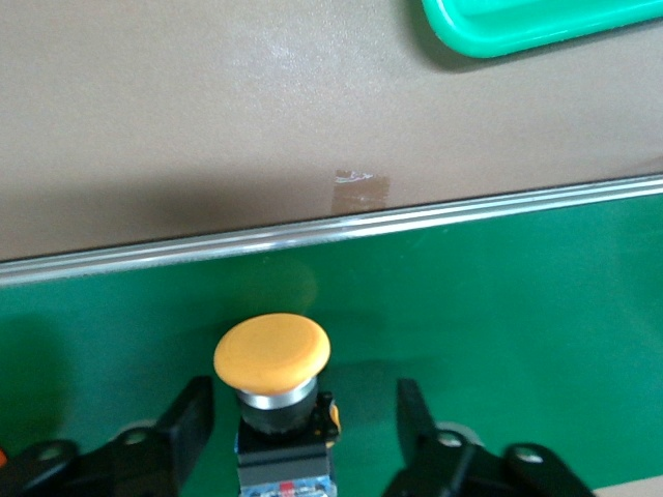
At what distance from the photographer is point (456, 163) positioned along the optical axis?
0.708 ft

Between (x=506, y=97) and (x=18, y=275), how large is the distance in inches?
9.09

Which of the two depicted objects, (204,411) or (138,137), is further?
(138,137)

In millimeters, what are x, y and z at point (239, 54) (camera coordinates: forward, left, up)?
(188, 45, 93)

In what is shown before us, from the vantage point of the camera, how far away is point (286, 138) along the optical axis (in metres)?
0.202

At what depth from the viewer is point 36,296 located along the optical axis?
14.0 cm

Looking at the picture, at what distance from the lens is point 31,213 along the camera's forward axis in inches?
7.74

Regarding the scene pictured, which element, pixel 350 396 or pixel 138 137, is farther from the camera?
pixel 138 137

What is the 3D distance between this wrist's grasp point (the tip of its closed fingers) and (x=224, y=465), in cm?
4.7

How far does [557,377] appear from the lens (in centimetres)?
17.9

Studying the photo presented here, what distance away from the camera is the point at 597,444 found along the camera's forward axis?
19.3 centimetres

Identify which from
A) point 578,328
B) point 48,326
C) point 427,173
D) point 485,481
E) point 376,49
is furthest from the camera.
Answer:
point 427,173

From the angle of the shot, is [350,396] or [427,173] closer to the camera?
[350,396]

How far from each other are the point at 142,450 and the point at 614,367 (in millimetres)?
195

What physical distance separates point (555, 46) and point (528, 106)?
0.102 feet

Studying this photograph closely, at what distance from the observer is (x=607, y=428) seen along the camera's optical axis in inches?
7.51

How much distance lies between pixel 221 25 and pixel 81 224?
0.392 ft

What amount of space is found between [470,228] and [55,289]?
15.3 centimetres

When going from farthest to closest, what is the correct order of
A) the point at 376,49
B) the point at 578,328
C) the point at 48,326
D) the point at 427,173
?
the point at 427,173, the point at 376,49, the point at 578,328, the point at 48,326

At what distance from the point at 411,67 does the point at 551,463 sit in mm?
176

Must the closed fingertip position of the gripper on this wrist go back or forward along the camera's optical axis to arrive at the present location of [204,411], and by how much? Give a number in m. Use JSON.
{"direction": "back", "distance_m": 0.019}

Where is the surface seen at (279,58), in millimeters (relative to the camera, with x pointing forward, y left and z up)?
(191, 26, 92)

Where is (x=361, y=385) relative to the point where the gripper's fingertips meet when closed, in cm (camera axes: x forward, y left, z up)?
(0.3, -2.2, 0.3)

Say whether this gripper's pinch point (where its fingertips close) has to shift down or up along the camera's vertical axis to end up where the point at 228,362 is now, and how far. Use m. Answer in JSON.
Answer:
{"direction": "up", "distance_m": 0.023}

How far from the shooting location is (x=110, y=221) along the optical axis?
0.202 metres

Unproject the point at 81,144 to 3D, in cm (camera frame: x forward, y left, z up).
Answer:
(19.1, 12.1, 5.1)

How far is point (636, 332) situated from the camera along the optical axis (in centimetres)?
17.9
